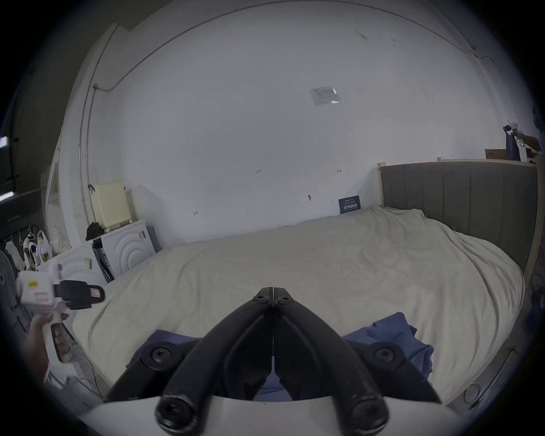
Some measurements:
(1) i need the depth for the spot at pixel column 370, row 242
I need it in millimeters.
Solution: 601 millimeters
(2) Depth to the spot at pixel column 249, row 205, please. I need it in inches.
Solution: 49.3 inches
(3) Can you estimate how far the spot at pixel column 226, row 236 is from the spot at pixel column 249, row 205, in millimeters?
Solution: 340 millimeters
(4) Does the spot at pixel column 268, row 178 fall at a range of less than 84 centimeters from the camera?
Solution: no
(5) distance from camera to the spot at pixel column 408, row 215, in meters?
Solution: 0.660 meters
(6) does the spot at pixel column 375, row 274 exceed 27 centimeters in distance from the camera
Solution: yes
